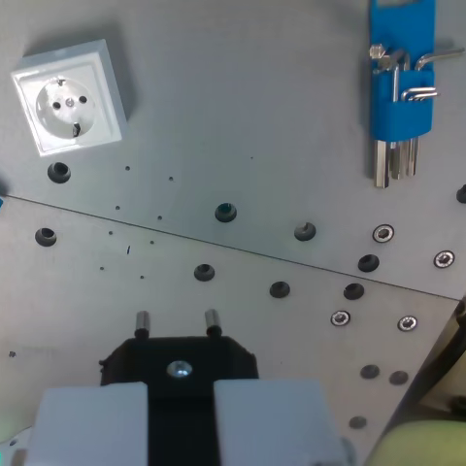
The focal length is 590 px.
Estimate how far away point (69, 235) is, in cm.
49.9
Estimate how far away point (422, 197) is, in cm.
48.8
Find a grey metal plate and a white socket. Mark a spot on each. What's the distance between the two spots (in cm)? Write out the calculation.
Grey metal plate: pixel (245, 94), depth ≈ 44.5 cm
White socket: pixel (68, 91), depth ≈ 40.8 cm
Gap in the image plane ≈ 12.6 cm
Depth gap = 44.5 - 40.8 = 3.7 cm
Distance = √(gap in the image plane² + depth gap²) = √(12.6² + 3.7²) = 13.1 cm
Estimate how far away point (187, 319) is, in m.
0.541
